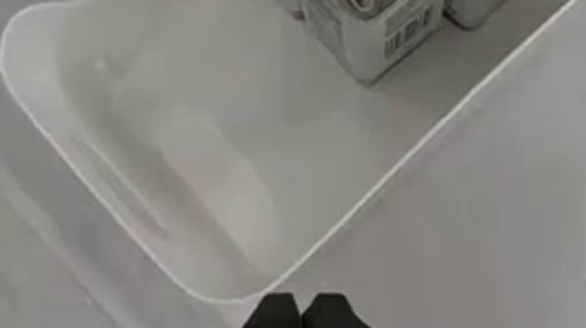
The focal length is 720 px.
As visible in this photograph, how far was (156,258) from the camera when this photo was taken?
0.236 m

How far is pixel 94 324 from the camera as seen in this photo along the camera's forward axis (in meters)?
0.321

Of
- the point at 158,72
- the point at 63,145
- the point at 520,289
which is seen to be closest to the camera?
the point at 63,145

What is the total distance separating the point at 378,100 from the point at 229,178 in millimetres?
73

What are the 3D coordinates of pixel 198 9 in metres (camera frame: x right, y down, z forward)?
(-0.045, -0.071, 0.337)

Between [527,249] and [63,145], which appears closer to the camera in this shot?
[63,145]

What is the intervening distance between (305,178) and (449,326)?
0.285 feet

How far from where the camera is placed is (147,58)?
1.102 ft

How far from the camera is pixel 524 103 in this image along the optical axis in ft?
1.034

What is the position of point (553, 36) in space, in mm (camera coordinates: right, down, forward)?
(109, -53, 318)

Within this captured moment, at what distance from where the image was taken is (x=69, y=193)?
1.095 ft

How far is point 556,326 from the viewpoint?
298 millimetres

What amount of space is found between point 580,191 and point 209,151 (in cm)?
15.7

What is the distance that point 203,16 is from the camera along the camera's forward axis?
13.24 inches

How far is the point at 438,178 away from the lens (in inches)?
12.36

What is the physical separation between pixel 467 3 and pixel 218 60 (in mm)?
111

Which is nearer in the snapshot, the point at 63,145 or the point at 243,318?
the point at 63,145

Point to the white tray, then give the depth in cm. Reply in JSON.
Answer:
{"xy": [180, 200], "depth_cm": 32.4}
